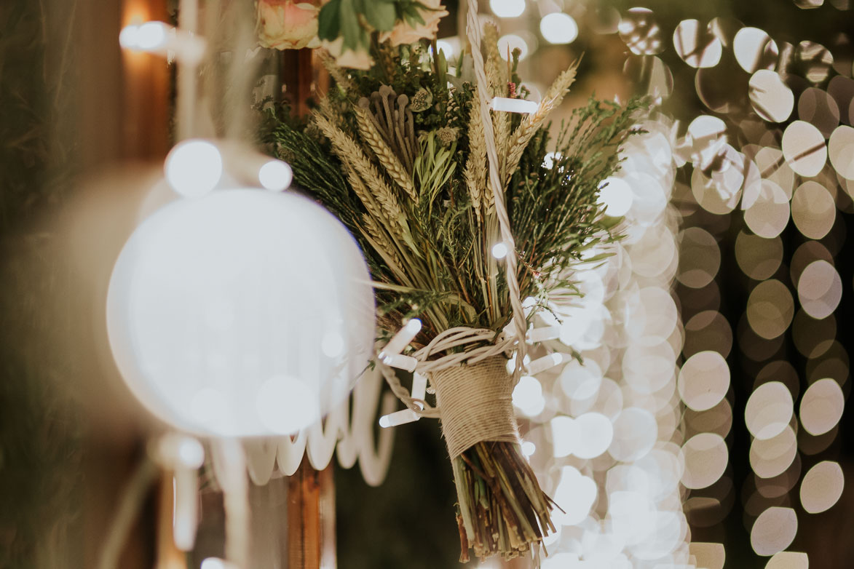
Tell me the distance from the camera to the burlap twine wrap at pixel (475, 404).
A. 58.6 centimetres
B. 212.4 centimetres
C. 111.6 centimetres
D. 30.8 centimetres
Answer:
A
What distance is there between the wheat stalk at pixel (477, 159) and the bundle of stems at pixel (452, 223)?
A. 4.8 centimetres
B. 3.3 centimetres
C. 6.9 centimetres
D. 2.3 centimetres
Answer:
A
Please report the distance between the lens and the bundle of stems at pixel (452, 223).
A. 102.0 centimetres
B. 59.0 centimetres
Answer:
B
